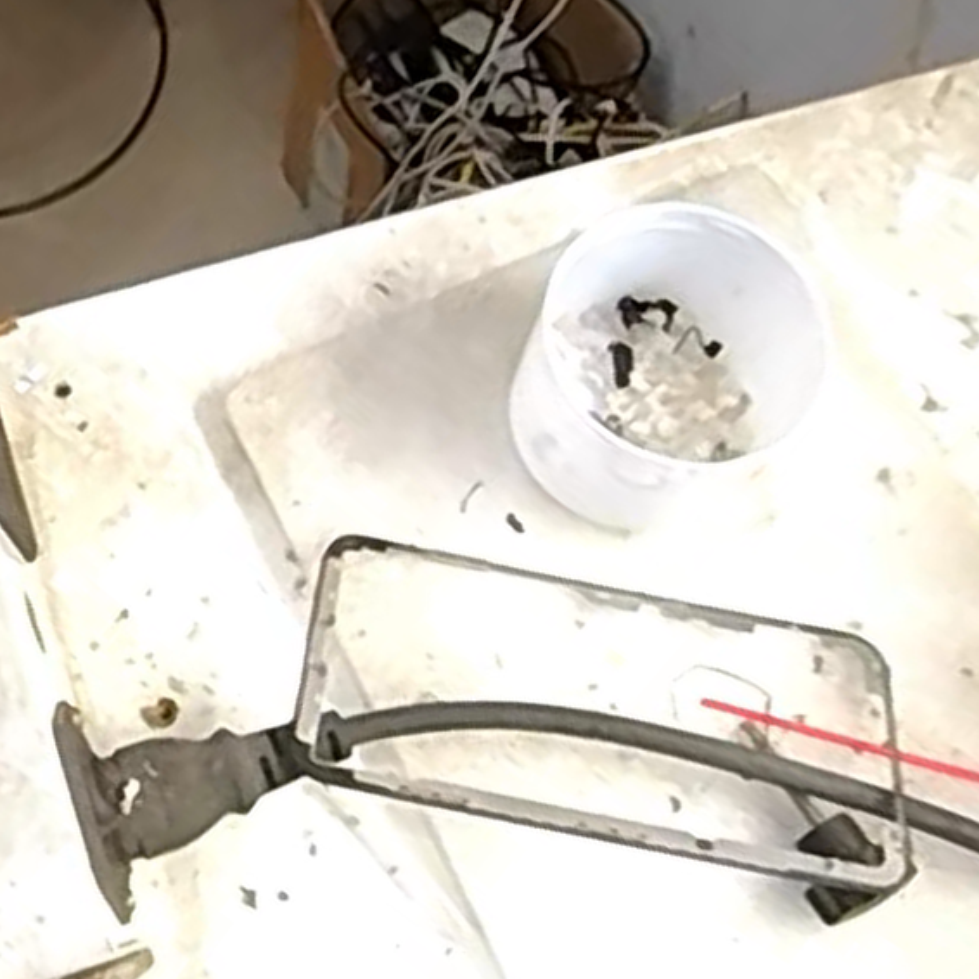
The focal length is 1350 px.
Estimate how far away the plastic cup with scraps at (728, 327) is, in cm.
32.9
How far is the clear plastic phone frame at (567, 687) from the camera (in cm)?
31.8
